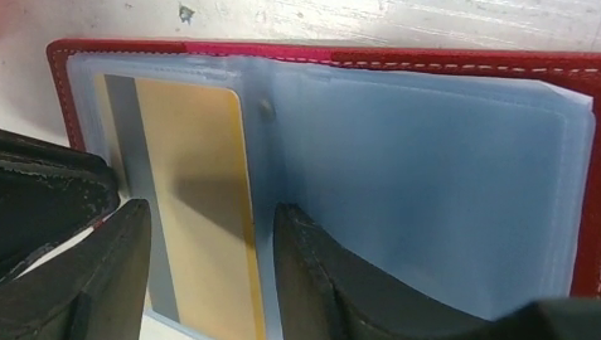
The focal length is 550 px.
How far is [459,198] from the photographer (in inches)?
4.64

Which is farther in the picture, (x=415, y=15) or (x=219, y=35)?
(x=219, y=35)

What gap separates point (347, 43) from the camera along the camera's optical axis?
12.3 cm

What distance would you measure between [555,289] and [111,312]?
86mm

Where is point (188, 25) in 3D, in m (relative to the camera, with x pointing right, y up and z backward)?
(-0.030, 0.038, -0.141)

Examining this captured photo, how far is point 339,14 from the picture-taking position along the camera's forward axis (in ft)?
0.396

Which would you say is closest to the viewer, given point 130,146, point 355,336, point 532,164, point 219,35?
point 355,336

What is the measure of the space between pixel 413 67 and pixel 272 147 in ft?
0.133

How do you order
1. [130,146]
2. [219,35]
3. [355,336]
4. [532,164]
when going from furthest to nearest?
[130,146]
[219,35]
[532,164]
[355,336]

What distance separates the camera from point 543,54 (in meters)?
0.105

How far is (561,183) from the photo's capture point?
0.353 feet

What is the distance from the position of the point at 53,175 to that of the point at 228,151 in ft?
0.165

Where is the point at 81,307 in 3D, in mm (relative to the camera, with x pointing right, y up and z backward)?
(-31, -20, -74)

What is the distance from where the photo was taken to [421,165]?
0.120 meters

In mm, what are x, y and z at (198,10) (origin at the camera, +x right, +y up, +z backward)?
(-26, 41, -137)

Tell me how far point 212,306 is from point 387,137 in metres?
0.083

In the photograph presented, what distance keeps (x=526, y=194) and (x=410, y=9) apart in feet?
0.139

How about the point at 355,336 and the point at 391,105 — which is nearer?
the point at 355,336

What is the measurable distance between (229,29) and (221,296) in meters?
0.080

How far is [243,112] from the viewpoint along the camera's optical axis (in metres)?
0.133

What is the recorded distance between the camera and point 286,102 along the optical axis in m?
0.132

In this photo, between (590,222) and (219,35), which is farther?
(219,35)

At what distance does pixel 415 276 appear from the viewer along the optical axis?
0.132 m
